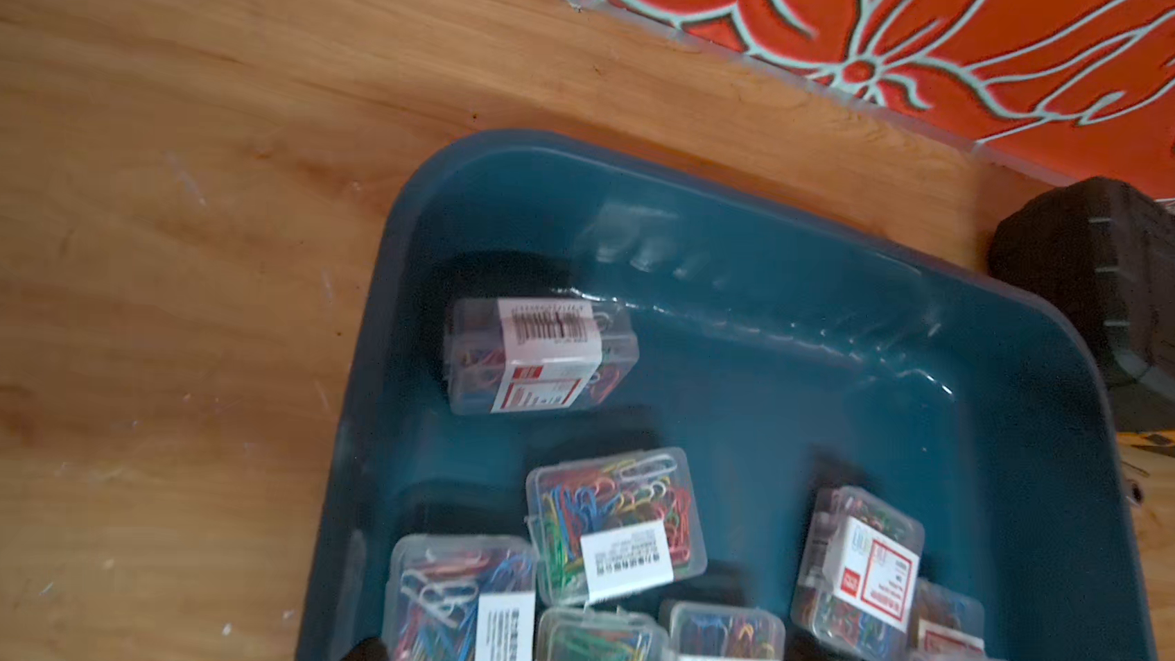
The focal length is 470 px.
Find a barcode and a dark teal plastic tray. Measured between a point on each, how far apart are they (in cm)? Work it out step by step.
Barcode: at (555, 324), depth ≈ 17.2 cm
Dark teal plastic tray: at (837, 361), depth ≈ 27.4 cm
Offset in the image plane ≈ 15.9 cm
Depth offset = 27.4 - 17.2 = 10.2 cm
Distance = sqrt(offset in the image plane^2 + depth offset^2) = sqrt(15.9^2 + 10.2^2) = 18.9 cm
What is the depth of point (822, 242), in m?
0.204
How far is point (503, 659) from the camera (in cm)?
16.4
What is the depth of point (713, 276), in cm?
22.2
